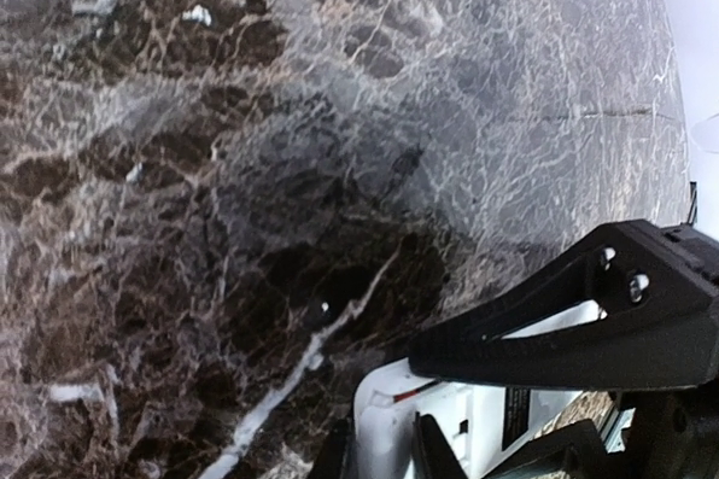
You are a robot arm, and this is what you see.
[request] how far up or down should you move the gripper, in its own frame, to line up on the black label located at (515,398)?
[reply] Down 2.4 cm.
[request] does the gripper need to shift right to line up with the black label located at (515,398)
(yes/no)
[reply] Yes.
